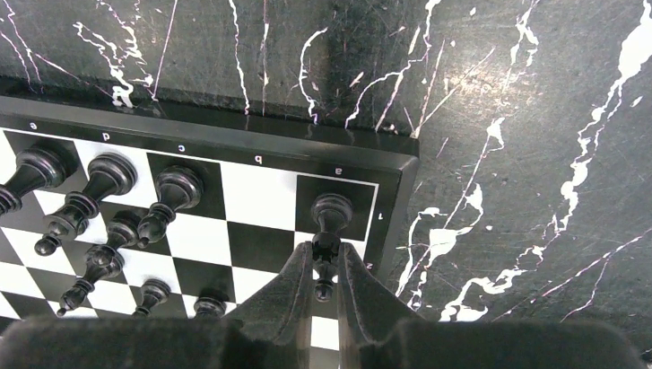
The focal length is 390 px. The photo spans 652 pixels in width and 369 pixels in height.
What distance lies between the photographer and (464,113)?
14.8 cm

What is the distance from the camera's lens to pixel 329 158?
150mm

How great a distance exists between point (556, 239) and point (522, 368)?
0.570ft

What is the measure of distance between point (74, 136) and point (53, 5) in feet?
0.160

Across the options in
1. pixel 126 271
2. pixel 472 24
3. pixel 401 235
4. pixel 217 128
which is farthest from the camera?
pixel 126 271

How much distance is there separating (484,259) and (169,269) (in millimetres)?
164

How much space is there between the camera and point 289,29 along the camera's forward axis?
13.9 centimetres

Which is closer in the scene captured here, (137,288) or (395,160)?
(395,160)

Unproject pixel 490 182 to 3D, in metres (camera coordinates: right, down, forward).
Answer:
(0.070, -0.001, 0.164)

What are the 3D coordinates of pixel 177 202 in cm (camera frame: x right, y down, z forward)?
(-6.2, 0.7, 16.1)

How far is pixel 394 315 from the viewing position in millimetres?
79

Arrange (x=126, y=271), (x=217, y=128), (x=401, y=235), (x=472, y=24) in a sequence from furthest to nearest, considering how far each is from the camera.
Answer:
(x=126, y=271), (x=401, y=235), (x=217, y=128), (x=472, y=24)

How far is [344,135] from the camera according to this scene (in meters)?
0.153

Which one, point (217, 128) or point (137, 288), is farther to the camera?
point (137, 288)

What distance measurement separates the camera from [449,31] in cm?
13.2

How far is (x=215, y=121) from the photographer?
0.503 ft

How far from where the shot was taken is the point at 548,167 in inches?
6.15

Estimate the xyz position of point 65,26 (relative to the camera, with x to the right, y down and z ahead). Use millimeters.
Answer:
(-100, -60, 151)

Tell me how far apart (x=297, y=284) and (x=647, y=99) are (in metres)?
0.138

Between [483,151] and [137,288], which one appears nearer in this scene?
[483,151]

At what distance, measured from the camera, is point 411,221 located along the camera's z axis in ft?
0.600

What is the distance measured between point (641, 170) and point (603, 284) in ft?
0.227

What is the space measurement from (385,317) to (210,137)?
0.341 ft
